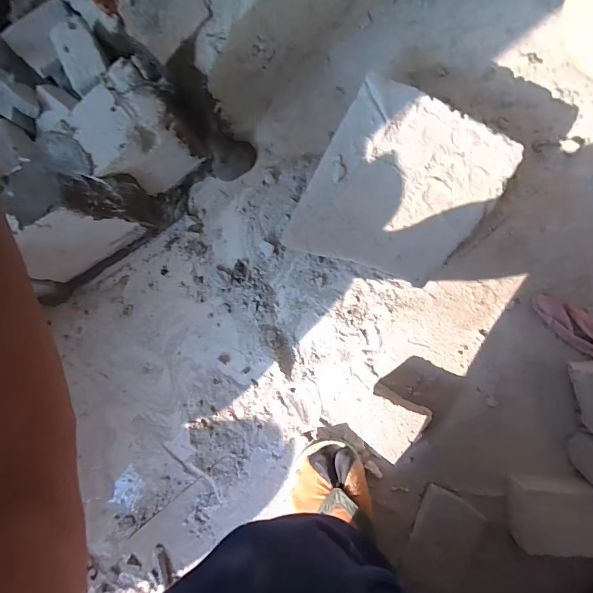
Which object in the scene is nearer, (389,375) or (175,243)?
(389,375)

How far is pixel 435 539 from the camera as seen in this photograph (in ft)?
1.532

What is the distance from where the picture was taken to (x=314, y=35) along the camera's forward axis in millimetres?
468

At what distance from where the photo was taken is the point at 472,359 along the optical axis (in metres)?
0.486

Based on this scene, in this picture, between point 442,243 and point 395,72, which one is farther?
point 395,72

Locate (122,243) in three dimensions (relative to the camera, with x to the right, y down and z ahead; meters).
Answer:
(-0.244, -0.074, 0.535)

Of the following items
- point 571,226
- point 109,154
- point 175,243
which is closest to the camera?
point 109,154

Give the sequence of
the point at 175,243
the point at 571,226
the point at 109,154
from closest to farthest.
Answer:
the point at 109,154
the point at 571,226
the point at 175,243

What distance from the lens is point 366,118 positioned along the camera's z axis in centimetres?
43.6

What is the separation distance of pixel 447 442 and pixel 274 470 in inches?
9.23

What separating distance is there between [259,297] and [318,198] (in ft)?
0.545

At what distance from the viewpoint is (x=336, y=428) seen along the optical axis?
514 mm

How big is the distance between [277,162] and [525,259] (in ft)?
1.141

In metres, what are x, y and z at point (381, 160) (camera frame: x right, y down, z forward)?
(0.097, -0.155, 0.435)

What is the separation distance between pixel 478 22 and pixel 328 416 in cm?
54.9

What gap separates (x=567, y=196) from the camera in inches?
18.47

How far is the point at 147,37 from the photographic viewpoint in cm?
37.3

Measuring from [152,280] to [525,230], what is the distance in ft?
1.675

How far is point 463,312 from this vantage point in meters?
0.488

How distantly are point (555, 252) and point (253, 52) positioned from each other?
0.427 metres

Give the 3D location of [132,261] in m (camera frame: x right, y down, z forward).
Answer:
(-0.244, -0.052, 0.567)

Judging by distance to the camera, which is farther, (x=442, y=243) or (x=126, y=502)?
(x=126, y=502)

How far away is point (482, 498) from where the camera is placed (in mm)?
480
